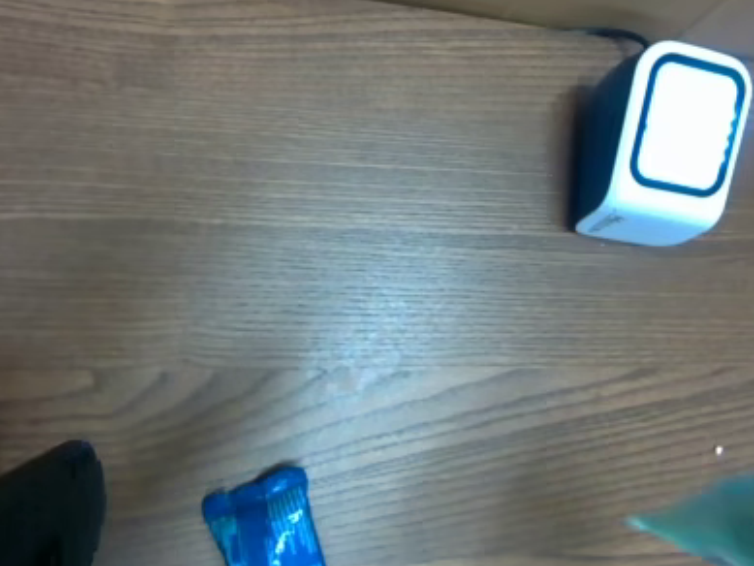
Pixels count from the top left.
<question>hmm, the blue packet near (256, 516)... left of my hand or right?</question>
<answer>Left</answer>
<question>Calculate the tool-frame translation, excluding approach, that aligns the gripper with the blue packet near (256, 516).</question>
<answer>Left: 95 mm, then down: 215 mm</answer>
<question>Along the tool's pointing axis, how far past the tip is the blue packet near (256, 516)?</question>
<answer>181 mm</answer>
